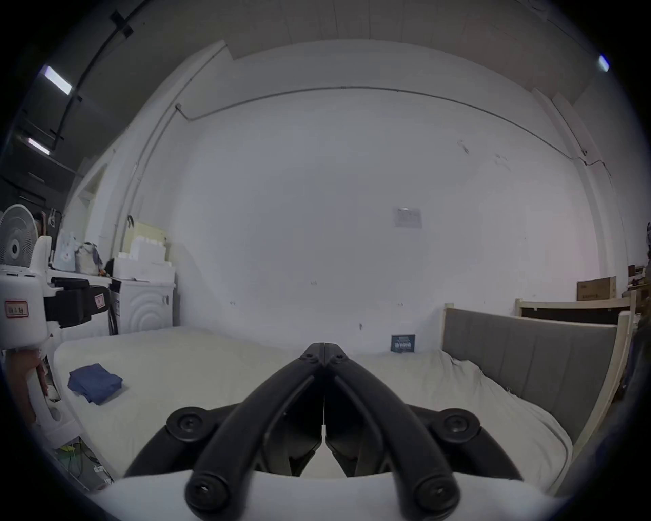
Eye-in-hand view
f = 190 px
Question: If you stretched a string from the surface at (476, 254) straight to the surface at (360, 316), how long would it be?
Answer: About 1.06 m apart.

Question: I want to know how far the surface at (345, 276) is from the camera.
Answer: I'd estimate 1.32 m.

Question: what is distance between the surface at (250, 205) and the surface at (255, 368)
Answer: roughly 1.24 m

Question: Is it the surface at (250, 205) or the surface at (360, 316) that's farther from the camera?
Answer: The surface at (250, 205) is deeper.

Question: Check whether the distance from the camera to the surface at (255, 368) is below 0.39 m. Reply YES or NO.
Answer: NO

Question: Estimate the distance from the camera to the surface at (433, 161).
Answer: 1.39 m.

